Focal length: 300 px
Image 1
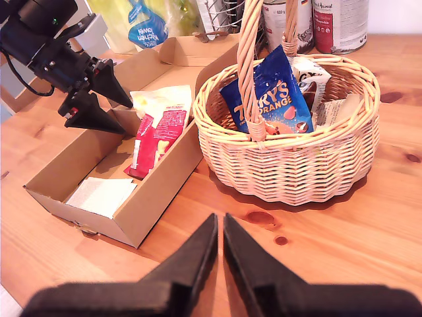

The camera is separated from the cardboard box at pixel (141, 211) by 0.37 meters.
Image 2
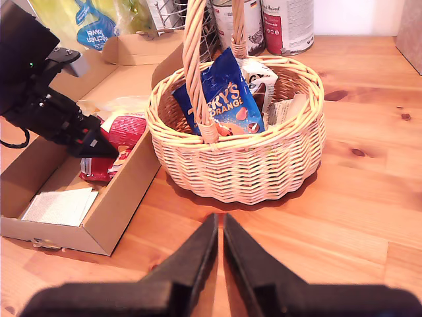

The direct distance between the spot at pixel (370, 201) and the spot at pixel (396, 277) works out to 0.09 meters.
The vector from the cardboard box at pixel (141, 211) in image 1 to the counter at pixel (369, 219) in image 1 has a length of 0.27 meters.
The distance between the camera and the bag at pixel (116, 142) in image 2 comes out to 0.44 meters.
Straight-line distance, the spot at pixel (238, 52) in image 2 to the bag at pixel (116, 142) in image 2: 0.22 meters.
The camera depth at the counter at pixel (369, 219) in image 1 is 0.33 meters.
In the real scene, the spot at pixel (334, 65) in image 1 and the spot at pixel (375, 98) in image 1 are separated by 0.08 meters, point to point.
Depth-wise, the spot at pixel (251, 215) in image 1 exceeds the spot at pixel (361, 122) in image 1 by 0.09 meters.
